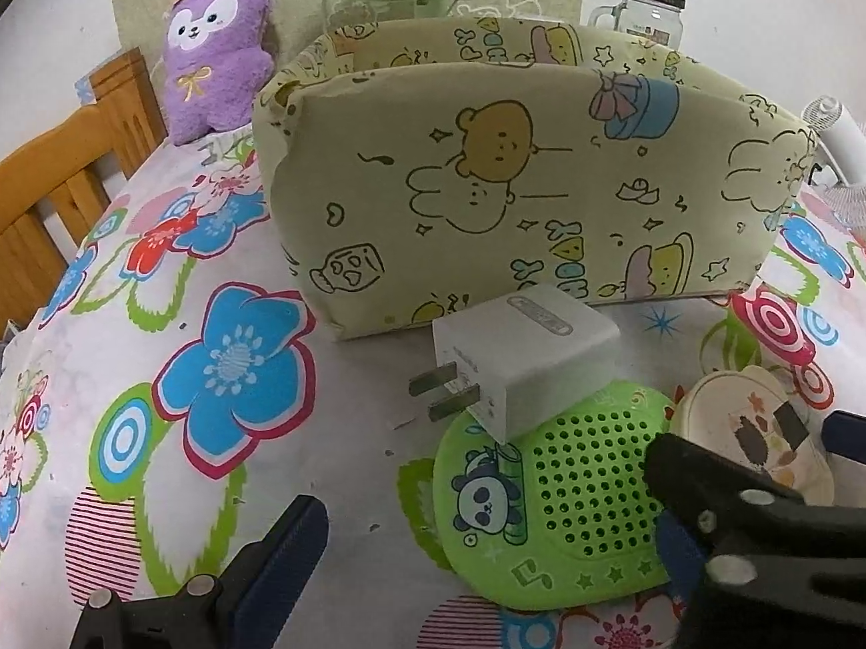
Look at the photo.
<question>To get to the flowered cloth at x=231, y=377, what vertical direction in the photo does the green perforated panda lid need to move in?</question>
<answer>up</answer>
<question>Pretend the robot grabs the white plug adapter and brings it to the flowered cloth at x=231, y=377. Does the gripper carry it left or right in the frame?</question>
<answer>left</answer>
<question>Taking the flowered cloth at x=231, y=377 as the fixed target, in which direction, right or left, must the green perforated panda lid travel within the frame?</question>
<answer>left</answer>
